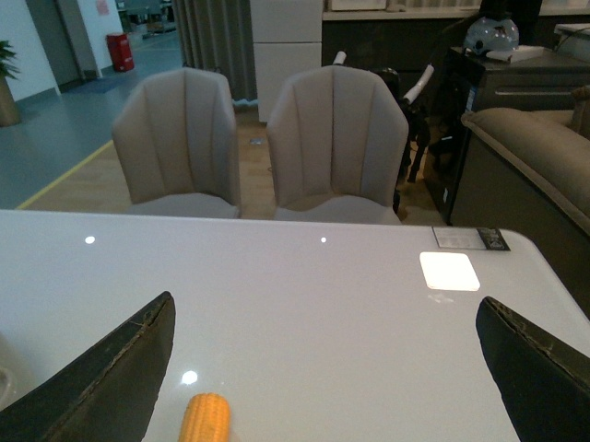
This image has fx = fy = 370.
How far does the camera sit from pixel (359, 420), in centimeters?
about 43.0cm

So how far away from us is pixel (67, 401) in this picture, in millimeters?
about 63mm

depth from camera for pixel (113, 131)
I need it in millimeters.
about 1118mm

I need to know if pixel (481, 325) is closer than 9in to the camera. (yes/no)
yes

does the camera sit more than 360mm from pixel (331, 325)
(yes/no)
yes

